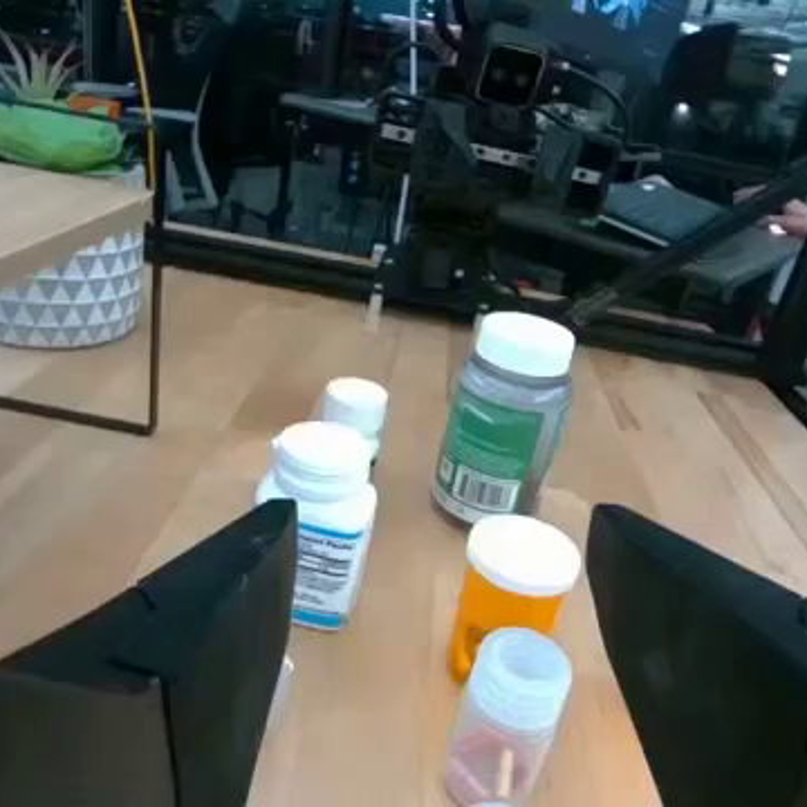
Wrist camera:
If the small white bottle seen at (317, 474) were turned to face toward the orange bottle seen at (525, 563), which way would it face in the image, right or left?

right

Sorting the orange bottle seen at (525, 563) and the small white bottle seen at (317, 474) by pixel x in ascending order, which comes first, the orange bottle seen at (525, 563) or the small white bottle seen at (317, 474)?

the small white bottle

